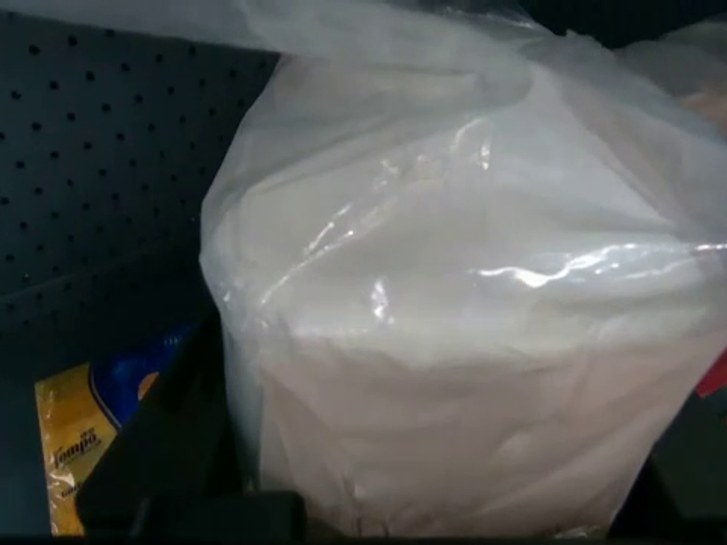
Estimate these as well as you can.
The distance between the camera and point (143, 295) comes out to 47.5 centimetres.
The segment joining point (100, 423) and point (143, 295) has a length of 17.0 centimetres.
Point (190, 233) lies at roughly 47.3 centimetres from the camera.
Seen from the camera, point (689, 73) lies at a depth of 35.8 centimetres.
Along the optical axis, point (677, 21) lies beyond point (100, 423) by 22.1 centimetres.
The Euclidean distance from point (721, 76) to point (190, 233) measures 45.5 centimetres.
